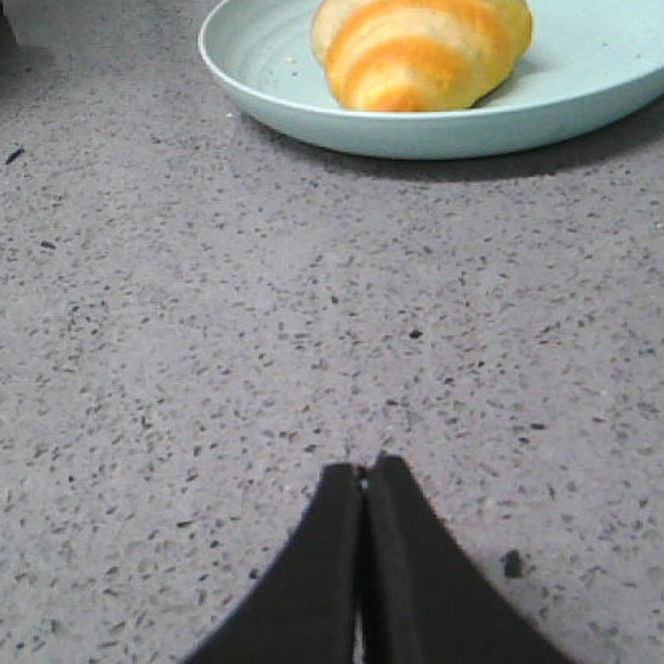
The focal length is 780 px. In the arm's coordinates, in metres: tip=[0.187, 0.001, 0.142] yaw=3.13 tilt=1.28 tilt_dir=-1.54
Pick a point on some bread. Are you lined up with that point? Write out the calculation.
Bread: pixel (418, 27)
Going straight down, the gripper lands at: (406, 643)
Offset right in the image ≈ 0.021 m
Offset up in the image ≈ 0.192 m
Image right, in the arm's axes = (cos(yaw), sin(yaw)) = (cos(3.13), sin(3.13)) = (-1.000, 0.012)
Image up, in the arm's axes = (-sin(yaw), cos(yaw)) = (-0.012, -1.000)
Move = offset right × image right + offset up × image up = 0.021 × (-1.000, 0.012) + 0.192 × (-0.012, -1.000) = (-0.023, -0.192) m
New position = tip + move = (0.187, 0.001) + (-0.023, -0.192) = (0.164, -0.191) m
Length of the move = √((-0.023)² + (-0.192)²) = 0.193 m
Lined up (within 0.02 m)? 0.193 ≥ 0.02, so no
